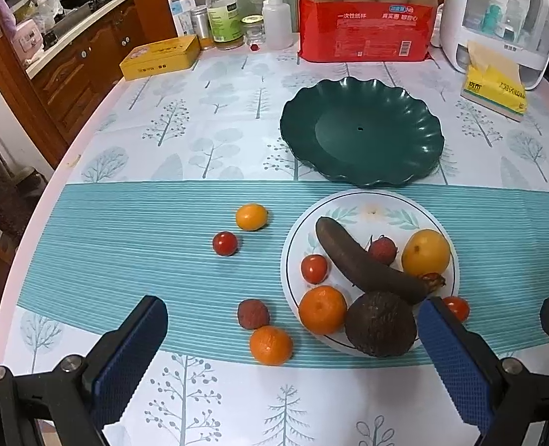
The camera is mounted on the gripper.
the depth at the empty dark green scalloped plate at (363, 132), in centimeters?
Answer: Depth: 42.6 centimeters.
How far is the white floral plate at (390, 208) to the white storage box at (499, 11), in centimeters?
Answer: Best guess: 57.5 centimeters.
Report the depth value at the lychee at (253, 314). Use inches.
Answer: It's roughly 10.9 inches from the lens.
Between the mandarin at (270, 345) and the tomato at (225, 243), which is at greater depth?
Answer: It would be the tomato.
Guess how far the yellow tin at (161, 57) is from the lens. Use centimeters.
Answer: Somewhere near 58.4 centimeters.
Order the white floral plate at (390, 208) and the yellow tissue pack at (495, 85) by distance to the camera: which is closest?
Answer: It looks like the white floral plate is nearer.
